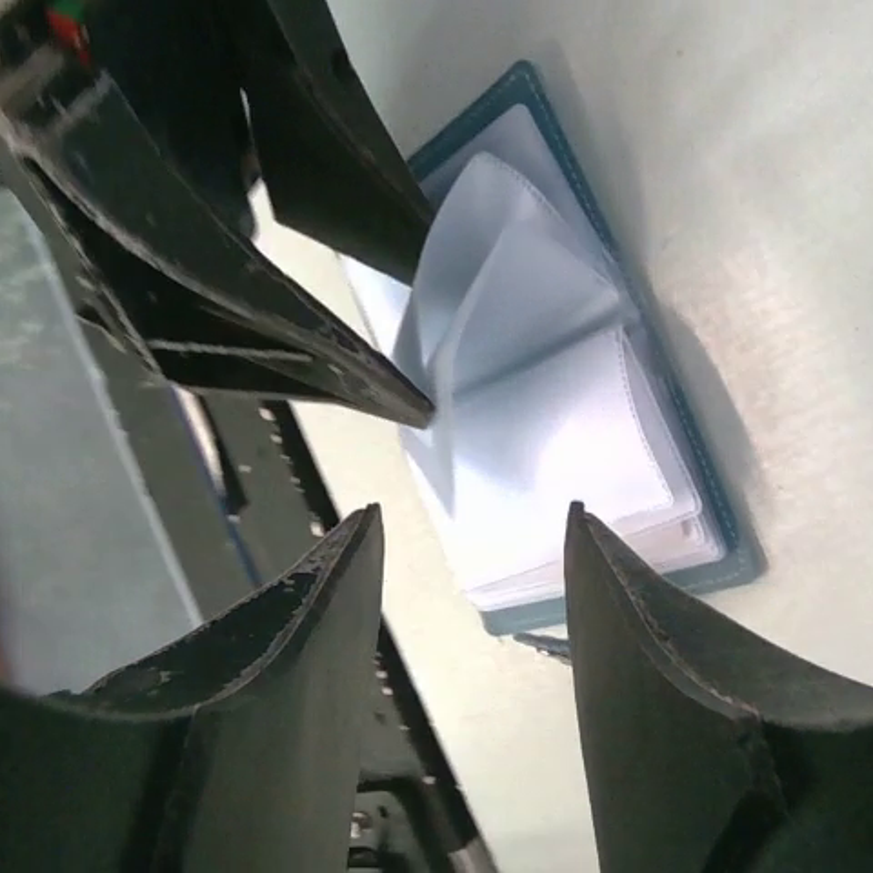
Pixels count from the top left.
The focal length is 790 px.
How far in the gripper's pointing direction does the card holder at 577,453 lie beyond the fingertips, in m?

0.057 m

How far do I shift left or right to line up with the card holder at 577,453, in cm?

3.0 cm to the right

